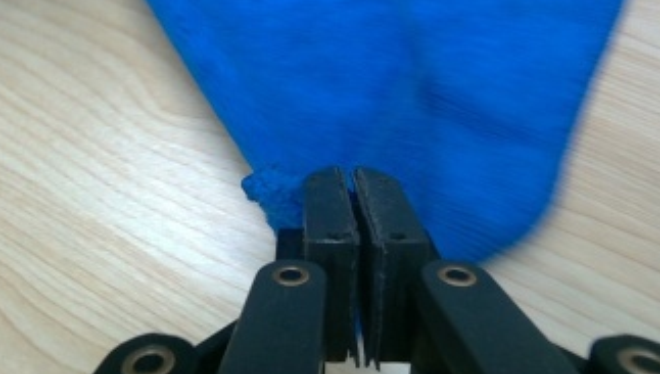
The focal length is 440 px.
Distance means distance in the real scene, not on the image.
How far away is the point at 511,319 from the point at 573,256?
0.094 meters

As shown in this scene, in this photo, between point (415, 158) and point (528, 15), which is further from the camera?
point (528, 15)

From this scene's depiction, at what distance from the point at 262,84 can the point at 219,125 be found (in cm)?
2.4

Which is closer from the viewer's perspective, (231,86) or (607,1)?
(231,86)

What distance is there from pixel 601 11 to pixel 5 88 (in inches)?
9.71

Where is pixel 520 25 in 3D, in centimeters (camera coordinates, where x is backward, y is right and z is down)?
(-18.4, 7.8, -6.6)

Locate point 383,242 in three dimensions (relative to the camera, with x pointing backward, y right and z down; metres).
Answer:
(-0.077, 0.009, 0.009)

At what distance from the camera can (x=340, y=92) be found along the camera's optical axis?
0.556ft

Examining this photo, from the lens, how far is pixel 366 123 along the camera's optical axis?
0.535ft

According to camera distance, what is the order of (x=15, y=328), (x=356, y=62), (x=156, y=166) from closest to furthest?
(x=15, y=328) → (x=156, y=166) → (x=356, y=62)

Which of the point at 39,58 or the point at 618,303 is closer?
the point at 618,303

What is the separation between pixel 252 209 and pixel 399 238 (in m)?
0.076

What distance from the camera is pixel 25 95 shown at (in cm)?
16.9

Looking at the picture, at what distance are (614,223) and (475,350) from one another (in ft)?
0.382

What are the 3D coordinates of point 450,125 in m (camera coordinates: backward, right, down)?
(-0.162, 0.043, -0.022)

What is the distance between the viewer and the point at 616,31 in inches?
7.33

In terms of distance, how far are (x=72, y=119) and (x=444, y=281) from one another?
15.5 centimetres

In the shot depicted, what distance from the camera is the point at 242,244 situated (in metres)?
0.141

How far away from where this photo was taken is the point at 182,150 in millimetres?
158

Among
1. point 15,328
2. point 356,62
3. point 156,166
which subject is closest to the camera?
point 15,328

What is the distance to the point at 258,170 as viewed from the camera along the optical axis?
147 millimetres

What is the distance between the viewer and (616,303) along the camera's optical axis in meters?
0.135

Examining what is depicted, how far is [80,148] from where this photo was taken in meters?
0.158
